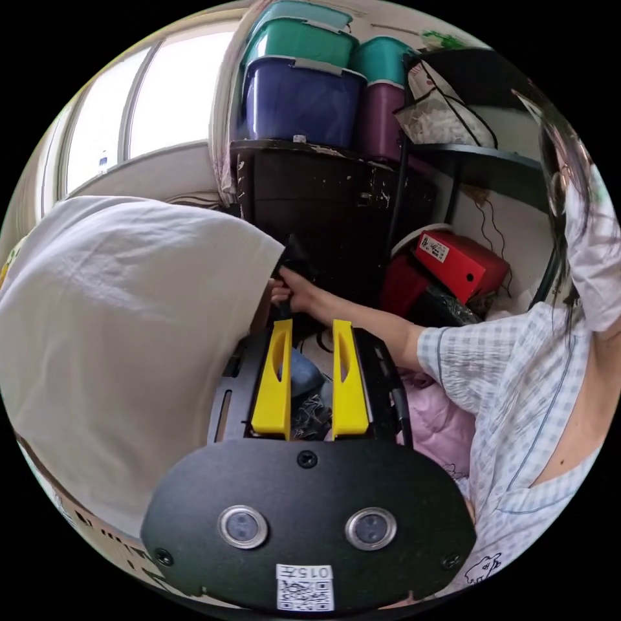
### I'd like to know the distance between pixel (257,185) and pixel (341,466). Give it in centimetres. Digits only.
66.8

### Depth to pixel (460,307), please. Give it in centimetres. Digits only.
46.5

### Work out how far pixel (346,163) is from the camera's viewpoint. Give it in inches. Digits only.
20.1

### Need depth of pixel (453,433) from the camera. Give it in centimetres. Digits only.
28.4

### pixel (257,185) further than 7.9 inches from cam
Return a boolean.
True

